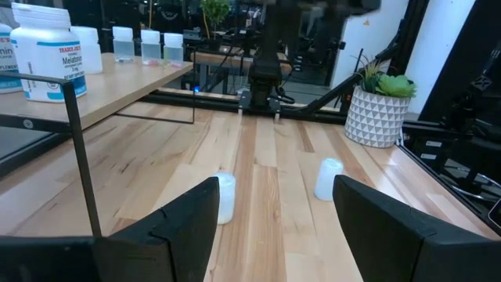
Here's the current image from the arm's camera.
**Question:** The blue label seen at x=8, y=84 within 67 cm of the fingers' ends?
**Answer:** yes

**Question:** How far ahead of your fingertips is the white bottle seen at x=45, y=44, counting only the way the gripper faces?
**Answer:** I'd say 14.3 cm.

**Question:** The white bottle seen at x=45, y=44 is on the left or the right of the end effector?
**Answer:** Confirmed: left.

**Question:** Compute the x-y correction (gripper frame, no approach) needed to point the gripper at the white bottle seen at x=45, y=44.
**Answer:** It's 19.6 cm left and 6.2 cm up in the gripper's frame.

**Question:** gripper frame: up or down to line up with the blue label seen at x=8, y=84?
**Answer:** To aim directly at the blue label seen at x=8, y=84, the end effector must shift, in its own frame, up.

